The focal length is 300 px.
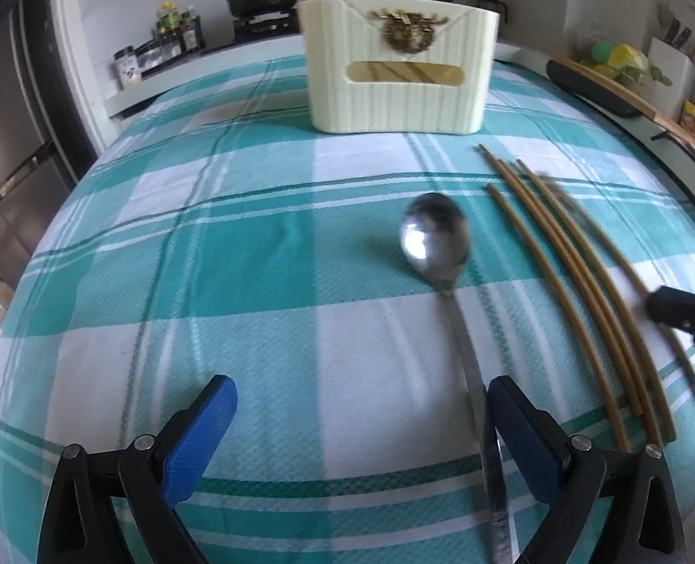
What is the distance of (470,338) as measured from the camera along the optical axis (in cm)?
12.0

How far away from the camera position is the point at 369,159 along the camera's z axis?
21.1cm

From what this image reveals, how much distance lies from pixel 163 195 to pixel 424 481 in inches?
10.15

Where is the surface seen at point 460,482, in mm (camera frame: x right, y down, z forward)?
(40, 72, 85)

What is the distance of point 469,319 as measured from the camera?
0.413 ft

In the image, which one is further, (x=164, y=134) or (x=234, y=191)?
(x=164, y=134)

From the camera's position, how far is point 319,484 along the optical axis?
89 mm

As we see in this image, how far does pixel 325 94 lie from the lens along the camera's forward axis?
0.214 meters

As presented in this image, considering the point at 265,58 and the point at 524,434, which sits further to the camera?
the point at 265,58

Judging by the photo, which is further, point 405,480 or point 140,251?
point 140,251

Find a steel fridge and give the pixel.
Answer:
[7,132]

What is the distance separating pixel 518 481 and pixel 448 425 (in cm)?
3.8

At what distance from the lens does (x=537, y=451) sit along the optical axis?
0.062 m

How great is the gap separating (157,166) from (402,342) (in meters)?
0.287

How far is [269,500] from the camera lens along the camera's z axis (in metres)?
0.085

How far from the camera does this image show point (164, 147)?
0.276 m

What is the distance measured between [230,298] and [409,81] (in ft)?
0.690

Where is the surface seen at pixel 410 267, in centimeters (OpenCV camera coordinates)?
(3.1, -0.7, 14.6)

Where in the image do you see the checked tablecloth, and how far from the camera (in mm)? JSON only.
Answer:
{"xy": [245, 243], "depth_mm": 164}
